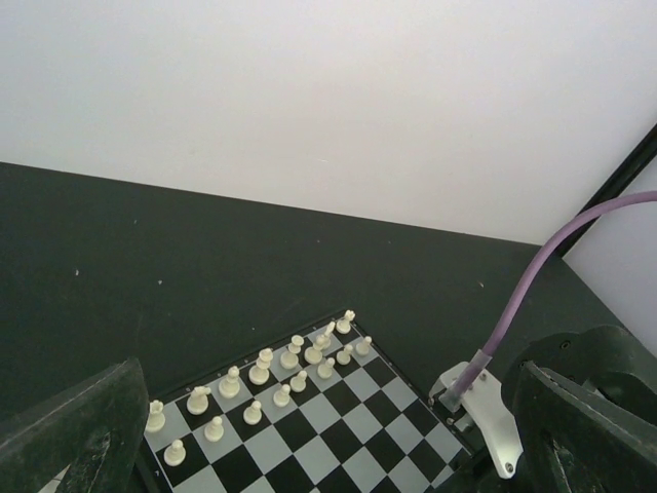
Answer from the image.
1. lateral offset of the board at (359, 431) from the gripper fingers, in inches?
My estimate is 1.0 in to the right.
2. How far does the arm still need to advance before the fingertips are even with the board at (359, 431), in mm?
Something like 202 mm.
